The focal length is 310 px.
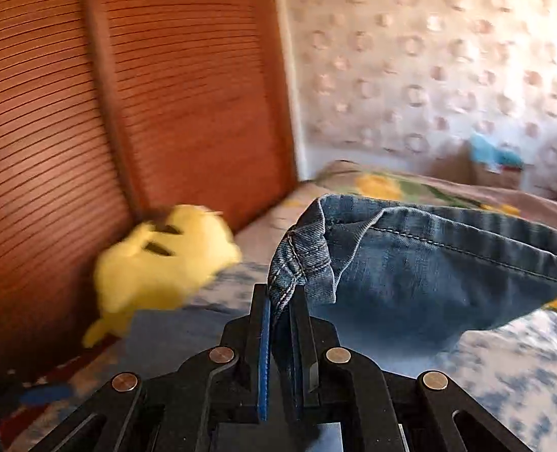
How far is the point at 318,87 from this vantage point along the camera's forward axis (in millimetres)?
2099

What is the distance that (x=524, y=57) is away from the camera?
123.3cm

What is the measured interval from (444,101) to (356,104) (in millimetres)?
587

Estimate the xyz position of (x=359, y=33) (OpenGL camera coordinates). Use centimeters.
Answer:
(50.5, 118.7, -172.8)

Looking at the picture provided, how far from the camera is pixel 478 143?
162.8 centimetres

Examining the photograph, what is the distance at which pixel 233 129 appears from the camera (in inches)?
44.79

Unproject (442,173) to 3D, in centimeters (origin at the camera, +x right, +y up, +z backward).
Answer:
(103.7, 32.6, -186.8)

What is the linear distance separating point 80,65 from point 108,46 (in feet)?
0.31

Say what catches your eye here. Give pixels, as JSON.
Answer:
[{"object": "denim", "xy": [433, 279]}]

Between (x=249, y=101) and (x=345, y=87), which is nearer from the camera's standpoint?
(x=249, y=101)

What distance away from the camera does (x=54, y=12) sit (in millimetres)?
522

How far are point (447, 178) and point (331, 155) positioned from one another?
0.85 m

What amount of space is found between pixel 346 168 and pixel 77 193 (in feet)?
3.70

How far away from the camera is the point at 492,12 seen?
121.3 cm

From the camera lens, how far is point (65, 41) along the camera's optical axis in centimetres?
57.6

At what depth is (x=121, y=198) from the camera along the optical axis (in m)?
0.83

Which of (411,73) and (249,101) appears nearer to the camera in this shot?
(249,101)
